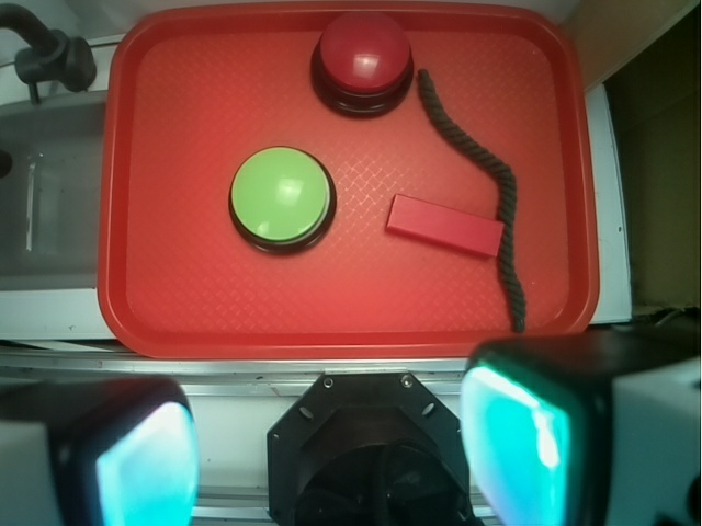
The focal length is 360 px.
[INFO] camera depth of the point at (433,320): 29 centimeters
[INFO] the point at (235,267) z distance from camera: 29 centimeters
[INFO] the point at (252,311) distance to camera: 29 centimeters
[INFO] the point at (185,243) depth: 29 centimeters
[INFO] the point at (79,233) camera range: 30 centimeters
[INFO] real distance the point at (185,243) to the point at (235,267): 5 centimeters
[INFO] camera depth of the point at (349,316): 29 centimeters
